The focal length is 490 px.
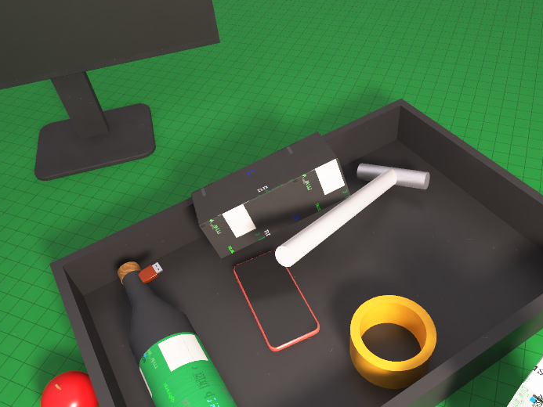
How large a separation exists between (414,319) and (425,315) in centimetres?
1.9

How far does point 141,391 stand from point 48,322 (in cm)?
18.4

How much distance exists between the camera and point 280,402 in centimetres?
56.7

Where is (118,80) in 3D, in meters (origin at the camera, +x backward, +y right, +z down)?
(-1.104, -0.338, -0.273)

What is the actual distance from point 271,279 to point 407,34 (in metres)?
0.72

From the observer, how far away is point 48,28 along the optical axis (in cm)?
78.8

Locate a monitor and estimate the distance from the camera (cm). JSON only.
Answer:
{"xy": [77, 43], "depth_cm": 81.5}

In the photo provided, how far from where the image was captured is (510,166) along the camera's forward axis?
79.7 centimetres

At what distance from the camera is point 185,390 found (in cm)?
51.1

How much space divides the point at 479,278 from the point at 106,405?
488 millimetres

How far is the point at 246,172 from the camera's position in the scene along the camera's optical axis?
0.67 metres

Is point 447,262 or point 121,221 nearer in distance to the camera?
point 447,262

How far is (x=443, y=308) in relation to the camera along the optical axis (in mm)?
629

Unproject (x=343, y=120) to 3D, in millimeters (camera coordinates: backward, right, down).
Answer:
(-925, 136, -157)

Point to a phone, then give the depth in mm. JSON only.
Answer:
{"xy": [276, 301], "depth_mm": 653}

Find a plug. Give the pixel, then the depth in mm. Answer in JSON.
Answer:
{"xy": [150, 272], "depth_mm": 646}

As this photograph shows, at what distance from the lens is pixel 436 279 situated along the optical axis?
661 millimetres

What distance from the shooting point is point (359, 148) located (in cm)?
82.8
